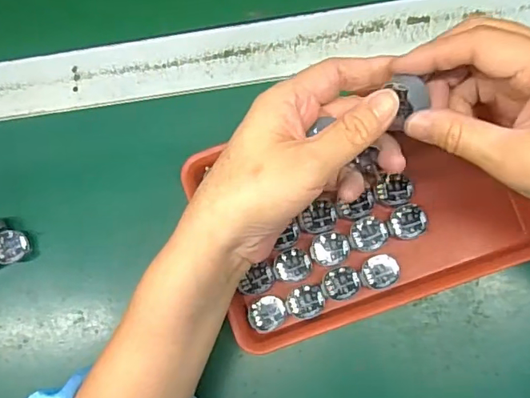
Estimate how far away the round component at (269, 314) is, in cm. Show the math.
Endpoints: (247, 314), (287, 314)
Physical size ≈ 3.0 cm
Size in pixels = 287 - 247 = 40 px
Focal length ≈ 500 px
Depth = focal length × physical size / size in pixels = 500 × 3.0 / 40 = 37.5 cm
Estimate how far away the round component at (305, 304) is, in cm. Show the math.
Endpoints: (285, 302), (325, 302)
Physical size ≈ 3.0 cm
Size in pixels = 325 - 285 = 40 px
Depth = focal length × physical size / size in pixels = 500 × 3.0 / 40 = 37.5 cm
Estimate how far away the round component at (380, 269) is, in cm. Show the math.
Endpoints: (359, 271), (400, 271)
Physical size ≈ 3.0 cm
Size in pixels = 400 - 359 = 41 px
Depth = focal length × physical size / size in pixels = 500 × 3.0 / 41 = 36.6 cm
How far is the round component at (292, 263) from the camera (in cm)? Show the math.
Endpoints: (273, 265), (312, 265)
Physical size ≈ 2.9 cm
Size in pixels = 312 - 273 = 39 px
Depth = focal length × physical size / size in pixels = 500 × 2.9 / 39 = 37.2 cm
